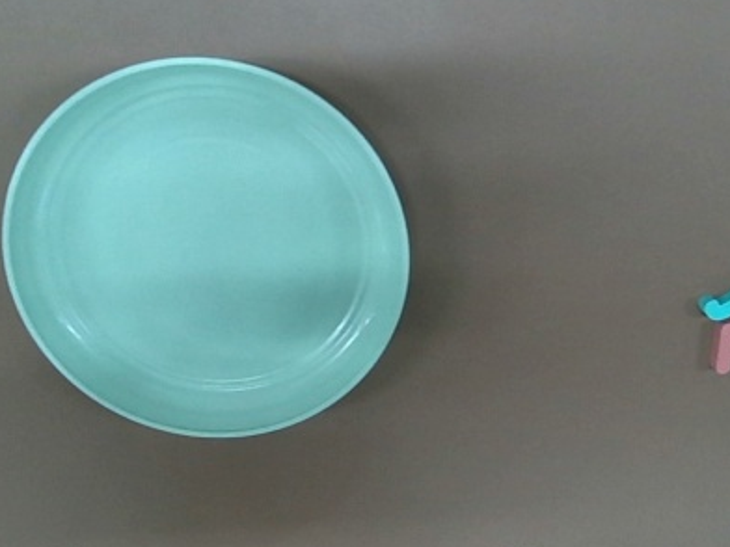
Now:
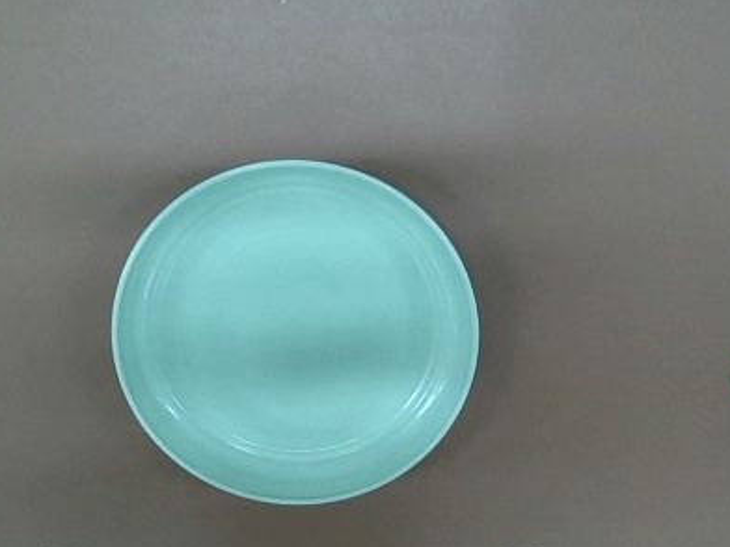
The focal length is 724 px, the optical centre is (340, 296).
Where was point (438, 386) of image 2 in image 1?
[367, 314]
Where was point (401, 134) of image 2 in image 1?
[324, 30]
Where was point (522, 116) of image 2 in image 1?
[461, 9]
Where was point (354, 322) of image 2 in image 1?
[276, 243]
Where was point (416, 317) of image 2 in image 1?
[343, 238]
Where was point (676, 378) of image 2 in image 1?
[628, 307]
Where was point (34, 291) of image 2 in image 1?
out of view
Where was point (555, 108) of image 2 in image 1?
[499, 1]
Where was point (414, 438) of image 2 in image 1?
[341, 368]
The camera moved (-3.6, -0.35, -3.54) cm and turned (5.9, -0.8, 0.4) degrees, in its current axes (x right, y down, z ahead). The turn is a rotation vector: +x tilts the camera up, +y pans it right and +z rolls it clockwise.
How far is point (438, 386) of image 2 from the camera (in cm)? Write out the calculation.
In image 1: (367, 314)
Lens distortion: small
Corrected for the turn = (367, 314) rotated by (-5.9, 0.8, -0.4) degrees = (378, 389)
Parallax in x = 378 - 438 = -60 px
Pixels from centre = 378 - 340 = 38 px
Depth = (focal length * move right - pixels from centre * move ahead) / parallax = (724 * (-3.6) - 38 * (-3.54)) / (-60) = (-2606.4 - (-134.52)) / (-60) = -2471.88 / (-60) = 41.2 cm
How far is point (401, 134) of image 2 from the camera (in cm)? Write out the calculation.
In image 1: (324, 30)
Lens distortion: small
Corrected for the turn = (324, 30) rotated by (-5.9, 0.8, -0.4) degrees = (333, 112)
Parallax in x = 333 - 401 = -68 px
Pixels from centre = 333 - 340 = -7 px
Depth = (focal length * move right - pixels from centre * move ahead) / parallax = (724 * (-3.6) - (-7) * (-3.54)) / (-68) = (-2606.4 - 24.78) / (-68) = -2631.18 / (-68) = 38.7 cm
